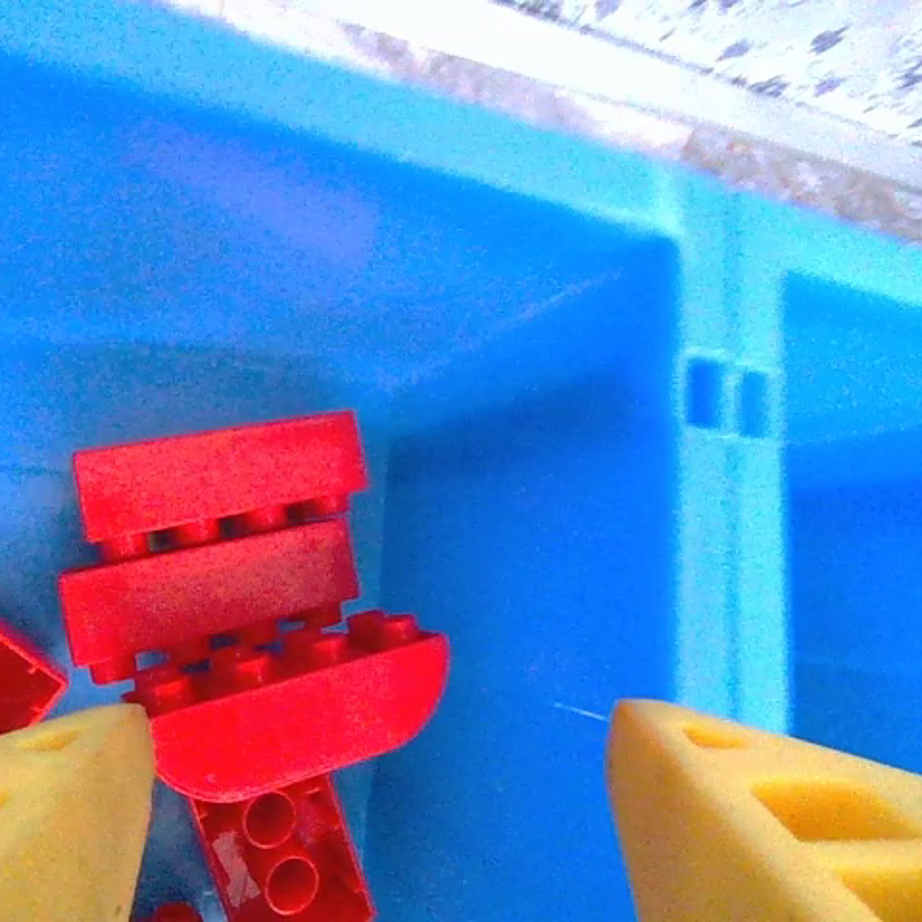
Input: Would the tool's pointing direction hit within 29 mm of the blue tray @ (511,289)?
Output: nope
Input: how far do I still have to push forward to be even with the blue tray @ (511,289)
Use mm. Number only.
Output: 74
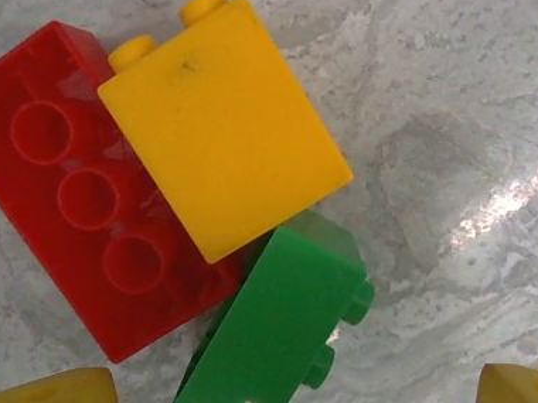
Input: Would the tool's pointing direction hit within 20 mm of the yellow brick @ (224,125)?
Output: nope
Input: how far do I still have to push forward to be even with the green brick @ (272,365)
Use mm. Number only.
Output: 13
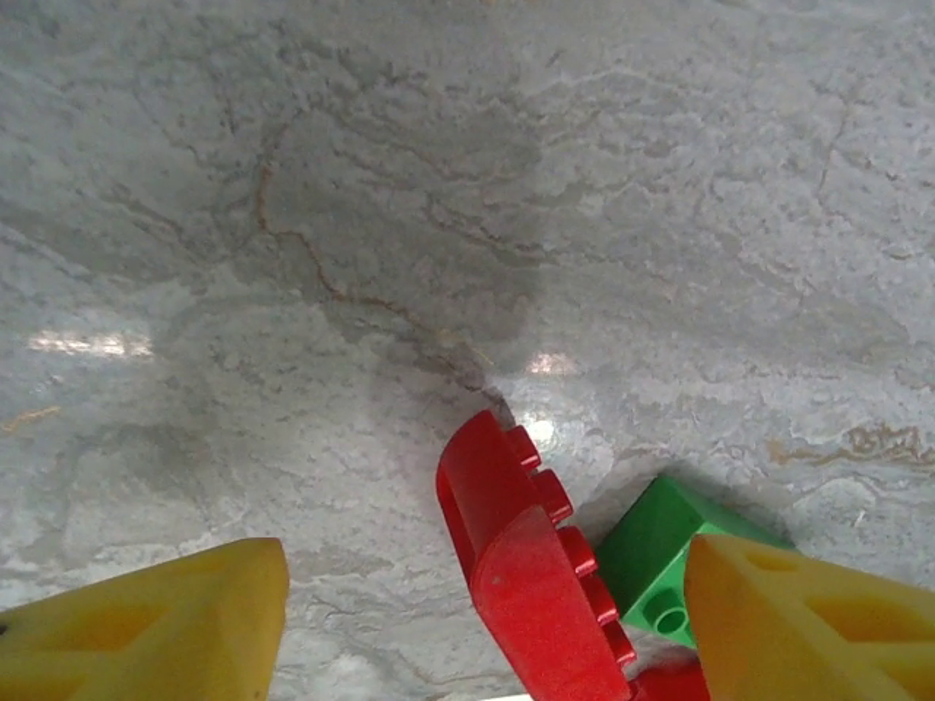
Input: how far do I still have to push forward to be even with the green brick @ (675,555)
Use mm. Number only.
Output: 28
